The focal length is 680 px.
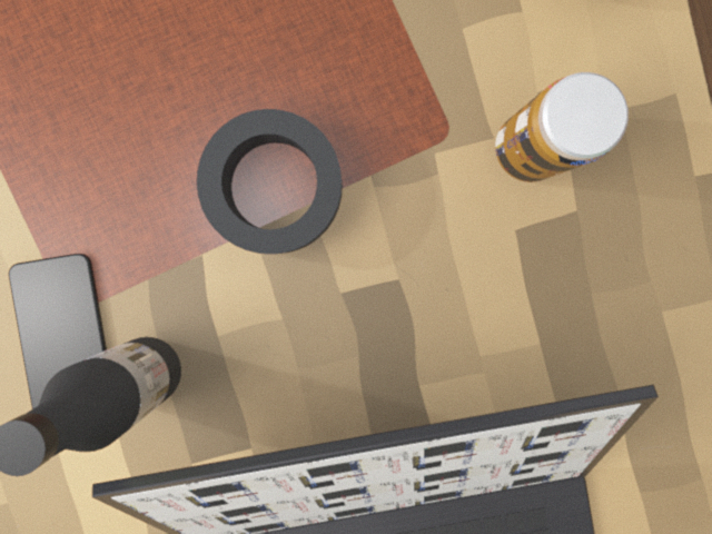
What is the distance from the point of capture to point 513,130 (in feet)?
1.703

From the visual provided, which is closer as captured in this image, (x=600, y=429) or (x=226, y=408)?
(x=600, y=429)

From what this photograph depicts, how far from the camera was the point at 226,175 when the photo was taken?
559 millimetres

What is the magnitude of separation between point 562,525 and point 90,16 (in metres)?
0.598

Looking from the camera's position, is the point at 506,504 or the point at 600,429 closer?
the point at 600,429

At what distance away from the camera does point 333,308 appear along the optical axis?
593 millimetres

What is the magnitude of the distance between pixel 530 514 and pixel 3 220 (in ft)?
1.707

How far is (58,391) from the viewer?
16.63 inches

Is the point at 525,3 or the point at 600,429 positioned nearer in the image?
the point at 600,429

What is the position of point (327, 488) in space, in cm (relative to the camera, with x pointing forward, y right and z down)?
(47.6, -2.0, 15.5)

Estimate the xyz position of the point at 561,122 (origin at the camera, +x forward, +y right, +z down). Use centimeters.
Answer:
(44.5, 13.4, -9.4)

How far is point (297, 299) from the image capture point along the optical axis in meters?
0.592

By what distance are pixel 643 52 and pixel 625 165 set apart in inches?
3.86

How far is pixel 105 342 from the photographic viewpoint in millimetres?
589

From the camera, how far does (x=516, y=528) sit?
586mm

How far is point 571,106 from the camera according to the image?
0.445m

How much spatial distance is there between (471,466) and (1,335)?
0.413m

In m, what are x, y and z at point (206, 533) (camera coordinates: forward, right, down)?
(0.545, -0.120, 0.213)

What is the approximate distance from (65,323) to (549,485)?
0.438 m

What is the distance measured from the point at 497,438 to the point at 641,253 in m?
0.258

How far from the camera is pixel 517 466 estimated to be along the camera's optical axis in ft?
1.668
